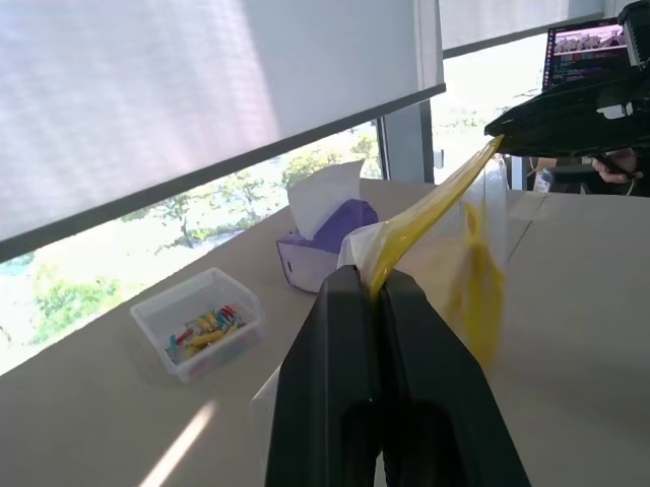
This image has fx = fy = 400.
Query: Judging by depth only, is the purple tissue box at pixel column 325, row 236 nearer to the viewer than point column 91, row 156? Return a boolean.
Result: True
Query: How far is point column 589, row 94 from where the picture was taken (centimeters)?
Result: Its depth is about 20.8 cm.
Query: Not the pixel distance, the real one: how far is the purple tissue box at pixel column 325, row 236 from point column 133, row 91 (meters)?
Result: That's roughly 0.456 m.
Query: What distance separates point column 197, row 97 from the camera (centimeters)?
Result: It's 73.1 cm away.
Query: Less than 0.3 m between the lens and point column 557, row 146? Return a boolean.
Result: True
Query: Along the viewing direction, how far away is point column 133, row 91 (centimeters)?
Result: It's about 65.1 cm away.
